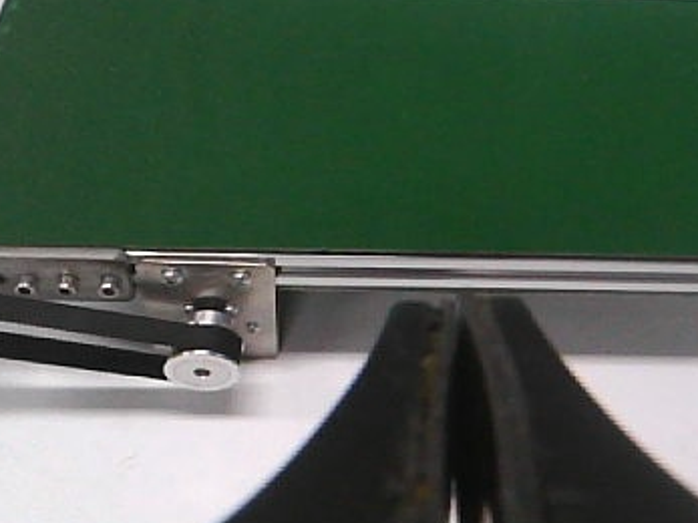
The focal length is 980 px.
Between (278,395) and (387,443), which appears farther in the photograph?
(278,395)

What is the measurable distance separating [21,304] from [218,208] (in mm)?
74

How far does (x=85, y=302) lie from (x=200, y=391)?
6.1cm

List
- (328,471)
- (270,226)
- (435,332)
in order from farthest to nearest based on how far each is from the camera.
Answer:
(270,226) > (435,332) > (328,471)

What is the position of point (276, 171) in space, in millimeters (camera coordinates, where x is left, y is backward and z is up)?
(28, -386, 35)

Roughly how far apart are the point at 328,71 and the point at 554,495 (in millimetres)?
356

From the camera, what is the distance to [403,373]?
10.0 cm

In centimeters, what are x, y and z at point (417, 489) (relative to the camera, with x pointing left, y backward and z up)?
(-0.5, -7.9, -1.8)

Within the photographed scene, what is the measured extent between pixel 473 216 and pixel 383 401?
0.932 feet

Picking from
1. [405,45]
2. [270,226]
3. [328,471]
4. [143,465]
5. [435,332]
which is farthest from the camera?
[405,45]

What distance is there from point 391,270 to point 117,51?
0.514ft

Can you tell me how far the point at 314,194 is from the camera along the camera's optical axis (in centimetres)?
38.0

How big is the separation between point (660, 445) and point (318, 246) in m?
0.16

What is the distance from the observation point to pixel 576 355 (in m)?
0.42

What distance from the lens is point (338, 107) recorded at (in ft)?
1.33

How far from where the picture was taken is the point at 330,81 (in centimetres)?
41.4

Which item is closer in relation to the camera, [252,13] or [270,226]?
[270,226]

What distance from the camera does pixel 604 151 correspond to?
15.47 inches

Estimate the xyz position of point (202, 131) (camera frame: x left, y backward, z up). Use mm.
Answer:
(58, -398, 52)

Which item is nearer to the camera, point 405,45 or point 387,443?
point 387,443

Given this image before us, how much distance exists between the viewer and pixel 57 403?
41.1 cm

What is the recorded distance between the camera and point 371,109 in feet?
1.33

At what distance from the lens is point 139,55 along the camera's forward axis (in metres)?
0.42
